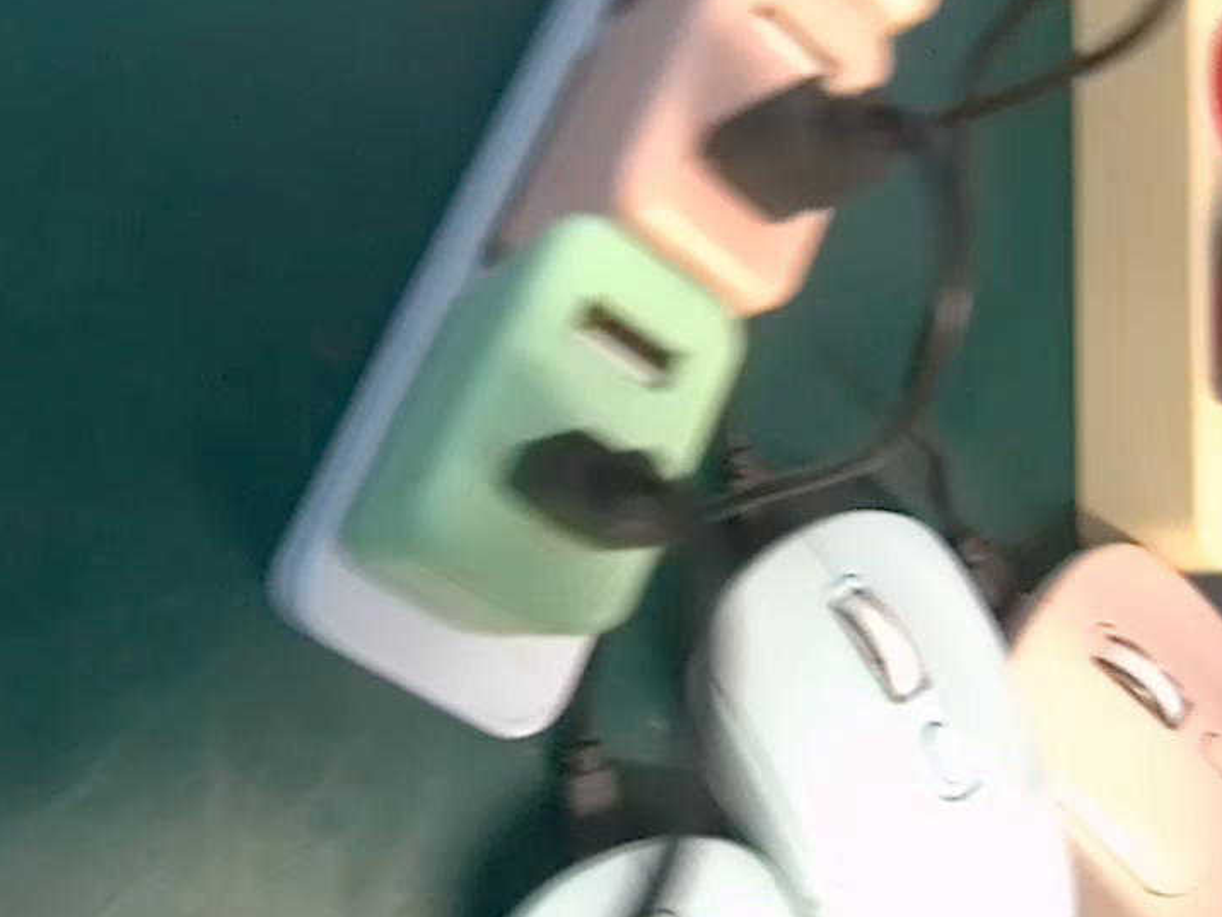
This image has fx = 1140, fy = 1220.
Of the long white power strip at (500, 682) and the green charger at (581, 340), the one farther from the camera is the long white power strip.
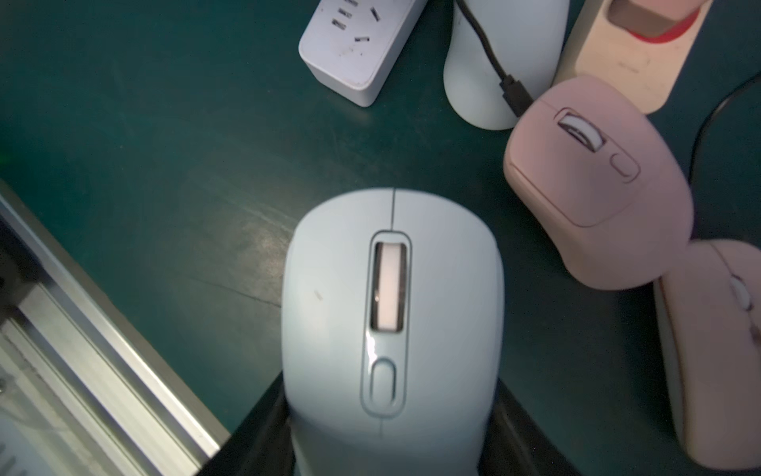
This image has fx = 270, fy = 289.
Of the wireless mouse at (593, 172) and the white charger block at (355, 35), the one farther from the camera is the white charger block.
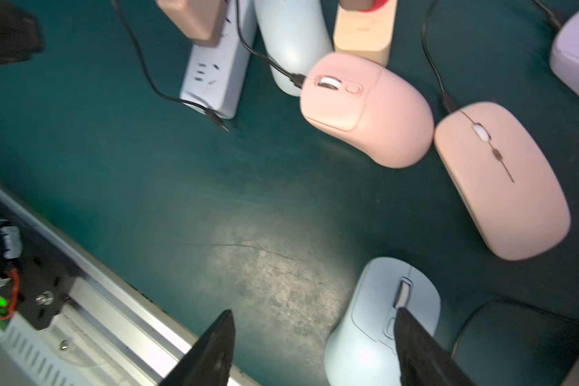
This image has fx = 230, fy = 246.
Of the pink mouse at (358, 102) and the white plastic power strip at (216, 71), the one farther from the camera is the white plastic power strip.
